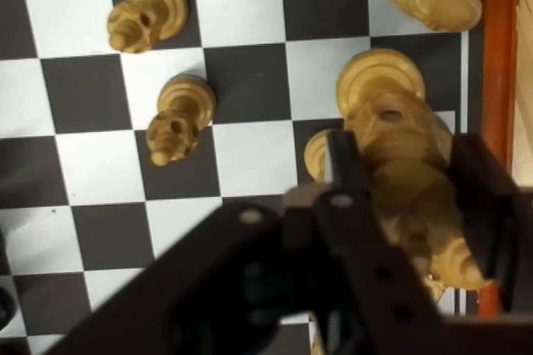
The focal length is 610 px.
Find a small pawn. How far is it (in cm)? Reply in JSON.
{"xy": [184, 101], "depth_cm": 28.2}
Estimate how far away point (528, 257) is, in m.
0.115
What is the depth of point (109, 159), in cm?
30.8
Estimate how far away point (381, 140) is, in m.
0.181
